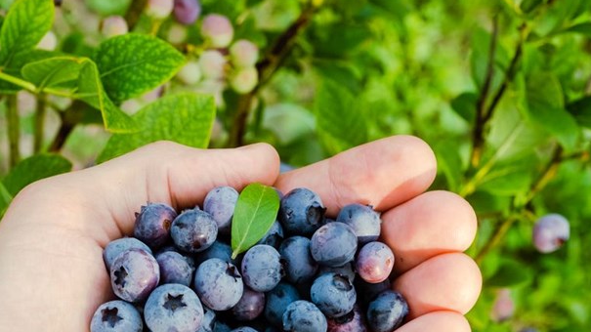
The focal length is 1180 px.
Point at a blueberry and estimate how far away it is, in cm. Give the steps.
Pixel: (173, 312)
Edges: (146, 303), (201, 321)
Size in the image = sqrt((201 - 146)^2 + (321 - 303)^2) = 58 px
Physical size: about 1.7 cm
Depth = focal length * physical size / size in the image = 1180 * 1.7 / 58 = 34.6 cm
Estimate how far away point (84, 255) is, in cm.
35.6
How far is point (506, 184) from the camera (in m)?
0.391
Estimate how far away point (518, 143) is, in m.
0.393
